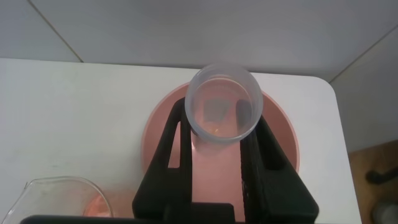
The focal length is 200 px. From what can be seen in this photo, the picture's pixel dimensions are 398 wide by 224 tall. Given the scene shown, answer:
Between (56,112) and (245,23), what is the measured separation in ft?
0.906

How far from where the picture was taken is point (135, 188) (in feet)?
0.801

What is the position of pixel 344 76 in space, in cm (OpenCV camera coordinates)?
(23.1, -5.9, 31.5)

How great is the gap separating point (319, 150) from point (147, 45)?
26.5 cm

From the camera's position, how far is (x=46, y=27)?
247 millimetres

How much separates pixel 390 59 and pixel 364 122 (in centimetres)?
28.8

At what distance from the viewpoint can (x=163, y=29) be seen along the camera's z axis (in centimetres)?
24.1

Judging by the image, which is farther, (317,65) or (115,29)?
(317,65)

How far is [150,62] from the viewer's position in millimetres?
303

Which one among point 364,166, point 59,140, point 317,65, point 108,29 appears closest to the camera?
point 108,29

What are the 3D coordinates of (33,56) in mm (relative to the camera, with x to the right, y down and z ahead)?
(-251, -88, 307)

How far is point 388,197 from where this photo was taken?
2.956 ft

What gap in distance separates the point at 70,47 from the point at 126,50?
80 millimetres

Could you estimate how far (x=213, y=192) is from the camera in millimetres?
235

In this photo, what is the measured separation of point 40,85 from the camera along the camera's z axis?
29.8 centimetres

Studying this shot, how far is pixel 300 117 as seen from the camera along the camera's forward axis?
0.916ft

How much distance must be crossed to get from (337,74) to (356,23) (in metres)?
0.106

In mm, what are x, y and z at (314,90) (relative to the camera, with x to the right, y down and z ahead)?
(173, -35, 295)

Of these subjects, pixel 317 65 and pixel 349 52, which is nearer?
pixel 349 52

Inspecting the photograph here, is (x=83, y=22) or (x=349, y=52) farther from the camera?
(x=349, y=52)

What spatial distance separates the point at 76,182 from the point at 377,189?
1211mm

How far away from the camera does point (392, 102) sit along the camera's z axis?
0.396m

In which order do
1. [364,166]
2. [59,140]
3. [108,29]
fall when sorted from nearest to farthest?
[108,29]
[59,140]
[364,166]
